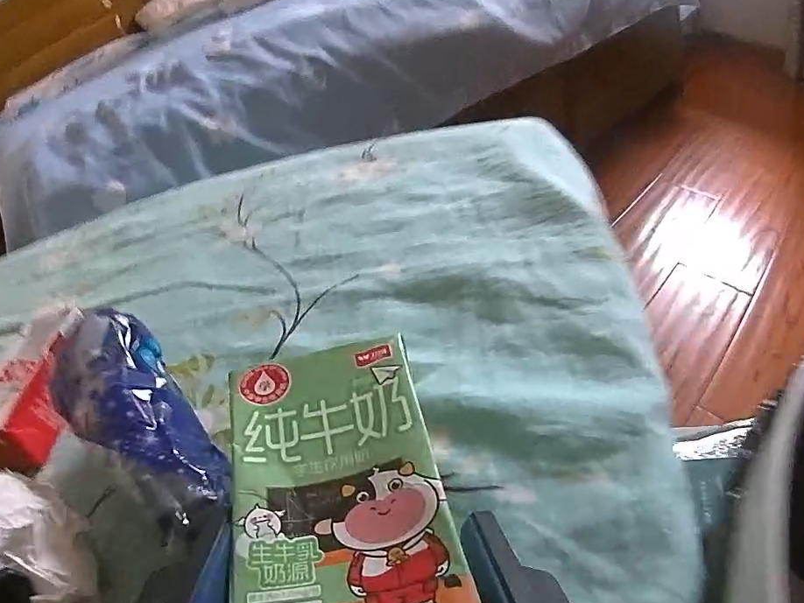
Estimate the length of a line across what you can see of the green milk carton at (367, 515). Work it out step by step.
Physical size ≈ 4.5 cm
Edge pixels: (233, 531), (448, 507)
Size in the image = √((448 - 233)² + (531 - 507)²) = 216 px
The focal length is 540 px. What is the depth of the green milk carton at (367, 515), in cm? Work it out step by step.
Depth = focal length × physical size / size in the image = 540 × 4.5 / 216 = 11.2 cm
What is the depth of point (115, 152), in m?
0.515
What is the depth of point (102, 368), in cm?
17.9
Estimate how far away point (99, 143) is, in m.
0.520
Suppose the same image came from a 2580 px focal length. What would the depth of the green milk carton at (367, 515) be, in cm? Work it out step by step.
Depth = focal length × physical size / size in the image = 2580 × 4.5 / 216 = 53.8 cm
